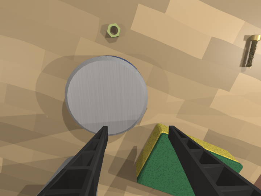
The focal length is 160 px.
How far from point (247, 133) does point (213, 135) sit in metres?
0.046

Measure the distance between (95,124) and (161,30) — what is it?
0.125 metres

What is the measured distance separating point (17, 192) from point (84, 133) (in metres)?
0.139

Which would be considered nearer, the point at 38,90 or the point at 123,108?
the point at 123,108

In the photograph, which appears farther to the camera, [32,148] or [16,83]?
[32,148]

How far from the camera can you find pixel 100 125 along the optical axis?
0.168 metres

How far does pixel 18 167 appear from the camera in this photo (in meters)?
0.221

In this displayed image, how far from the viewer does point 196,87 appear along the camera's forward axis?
0.196 meters

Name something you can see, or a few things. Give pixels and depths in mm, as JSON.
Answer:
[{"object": "can", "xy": [106, 95], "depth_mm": 160}, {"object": "nut", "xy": [111, 26], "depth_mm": 169}, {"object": "bolt", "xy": [253, 48], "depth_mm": 178}, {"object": "sponge", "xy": [167, 166], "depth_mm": 188}]

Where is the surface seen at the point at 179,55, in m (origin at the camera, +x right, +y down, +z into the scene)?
(0.056, -0.049, 0.185)

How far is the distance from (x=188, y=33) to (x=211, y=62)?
4.4cm

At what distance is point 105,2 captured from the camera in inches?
6.63

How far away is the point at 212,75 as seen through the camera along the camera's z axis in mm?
192

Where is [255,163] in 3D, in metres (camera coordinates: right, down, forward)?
(0.178, 0.094, 0.229)

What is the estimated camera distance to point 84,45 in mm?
179

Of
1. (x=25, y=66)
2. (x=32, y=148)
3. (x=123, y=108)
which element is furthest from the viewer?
(x=32, y=148)

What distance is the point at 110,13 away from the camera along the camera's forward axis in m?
0.171

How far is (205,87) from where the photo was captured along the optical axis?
196mm
